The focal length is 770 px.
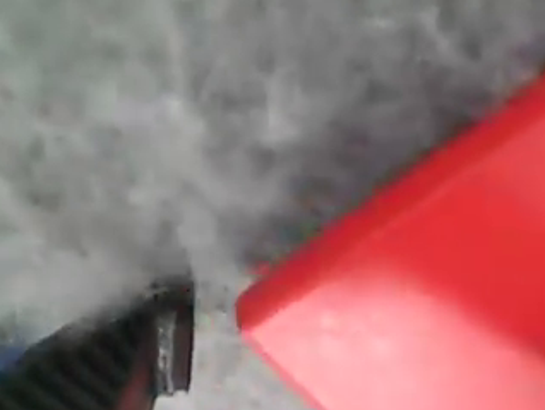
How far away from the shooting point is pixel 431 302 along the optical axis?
0.352 ft

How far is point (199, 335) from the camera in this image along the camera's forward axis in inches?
4.72

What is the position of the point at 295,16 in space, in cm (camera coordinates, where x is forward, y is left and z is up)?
(9.5, -0.3, 2.3)

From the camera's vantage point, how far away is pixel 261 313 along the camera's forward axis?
10.8 centimetres

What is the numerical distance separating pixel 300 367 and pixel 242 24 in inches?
1.92

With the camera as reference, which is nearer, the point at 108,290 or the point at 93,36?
the point at 93,36

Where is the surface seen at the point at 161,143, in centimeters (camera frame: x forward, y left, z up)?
(10.3, 1.5, 0.8)

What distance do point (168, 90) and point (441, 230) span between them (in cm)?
4.0

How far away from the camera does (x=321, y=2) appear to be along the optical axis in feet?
0.309

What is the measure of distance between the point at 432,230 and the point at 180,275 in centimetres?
3.7

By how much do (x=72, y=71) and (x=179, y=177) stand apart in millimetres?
20

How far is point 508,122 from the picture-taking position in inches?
3.89

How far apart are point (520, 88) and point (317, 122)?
26mm

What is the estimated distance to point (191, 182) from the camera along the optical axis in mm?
106

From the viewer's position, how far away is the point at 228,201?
108 mm

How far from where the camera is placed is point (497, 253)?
104mm

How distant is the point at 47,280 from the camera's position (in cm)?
11.3

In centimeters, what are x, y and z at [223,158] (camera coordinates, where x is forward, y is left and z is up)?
(10.4, 0.7, 0.6)

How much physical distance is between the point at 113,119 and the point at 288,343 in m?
0.039
